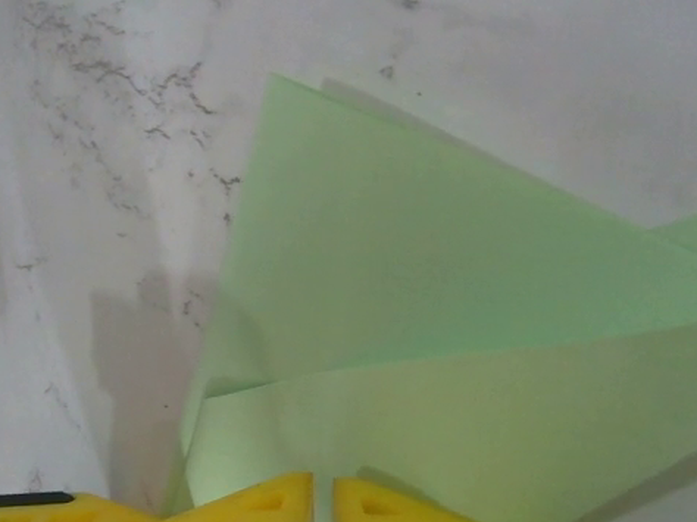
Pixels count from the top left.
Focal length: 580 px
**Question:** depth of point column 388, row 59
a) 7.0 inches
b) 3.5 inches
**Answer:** b)

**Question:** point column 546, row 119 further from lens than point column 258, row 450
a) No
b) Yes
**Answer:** a)

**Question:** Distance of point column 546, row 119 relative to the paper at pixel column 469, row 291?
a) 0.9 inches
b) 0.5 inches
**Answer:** a)

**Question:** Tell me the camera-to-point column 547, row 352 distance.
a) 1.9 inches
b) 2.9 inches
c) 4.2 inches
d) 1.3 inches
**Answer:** b)

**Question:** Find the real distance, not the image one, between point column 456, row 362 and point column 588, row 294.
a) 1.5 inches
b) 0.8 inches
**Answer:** b)

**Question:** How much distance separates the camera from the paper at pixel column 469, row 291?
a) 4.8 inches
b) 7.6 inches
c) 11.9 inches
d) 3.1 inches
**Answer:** d)

